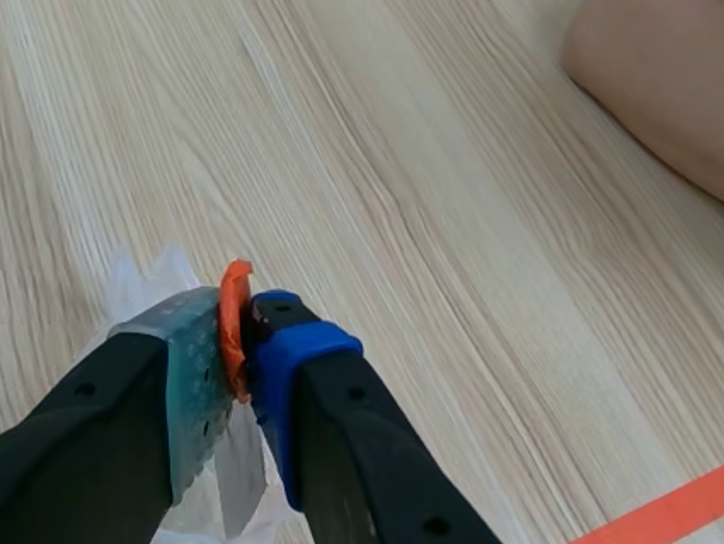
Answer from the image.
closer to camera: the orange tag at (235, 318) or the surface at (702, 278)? The orange tag at (235, 318).
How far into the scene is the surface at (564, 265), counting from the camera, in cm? Approx. 39.0 cm.
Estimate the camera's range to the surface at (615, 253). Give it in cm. Approx. 40.0 cm.
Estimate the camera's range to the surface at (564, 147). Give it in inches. Approx. 17.0 in.
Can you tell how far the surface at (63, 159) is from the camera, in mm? Approx. 362 mm.
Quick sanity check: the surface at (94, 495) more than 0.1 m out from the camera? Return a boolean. False
